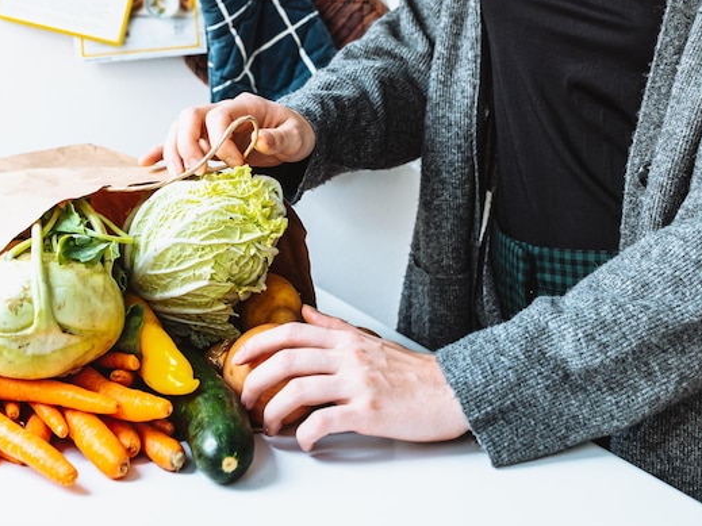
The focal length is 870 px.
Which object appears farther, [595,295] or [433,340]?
[433,340]

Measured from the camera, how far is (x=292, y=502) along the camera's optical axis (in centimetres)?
72

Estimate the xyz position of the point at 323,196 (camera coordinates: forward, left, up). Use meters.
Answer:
(1.70, 0.05, 0.13)

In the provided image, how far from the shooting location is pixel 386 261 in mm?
1730

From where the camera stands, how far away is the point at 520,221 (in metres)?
1.15

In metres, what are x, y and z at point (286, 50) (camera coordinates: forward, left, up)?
(1.54, 0.11, 0.37)

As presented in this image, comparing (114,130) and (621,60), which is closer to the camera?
(621,60)

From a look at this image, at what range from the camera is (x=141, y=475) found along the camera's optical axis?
29.5 inches

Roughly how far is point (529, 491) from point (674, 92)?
44 centimetres

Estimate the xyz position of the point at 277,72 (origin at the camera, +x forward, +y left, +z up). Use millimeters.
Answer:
(1549, 130, 339)

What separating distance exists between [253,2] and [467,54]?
48cm

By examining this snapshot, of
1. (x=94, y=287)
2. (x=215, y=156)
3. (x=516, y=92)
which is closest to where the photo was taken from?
(x=94, y=287)

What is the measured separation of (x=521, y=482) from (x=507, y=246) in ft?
1.53

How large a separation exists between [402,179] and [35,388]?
3.24ft

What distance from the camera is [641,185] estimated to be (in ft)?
3.09

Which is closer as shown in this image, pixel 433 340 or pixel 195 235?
pixel 195 235

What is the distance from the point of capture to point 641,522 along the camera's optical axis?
0.71 m

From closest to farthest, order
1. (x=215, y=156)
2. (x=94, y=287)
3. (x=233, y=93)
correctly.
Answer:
(x=94, y=287), (x=215, y=156), (x=233, y=93)

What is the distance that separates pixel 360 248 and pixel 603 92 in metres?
0.79

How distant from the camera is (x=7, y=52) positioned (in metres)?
1.49

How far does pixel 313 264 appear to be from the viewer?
1.75 meters

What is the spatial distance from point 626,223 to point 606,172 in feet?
0.34

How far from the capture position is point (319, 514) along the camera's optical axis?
70 centimetres
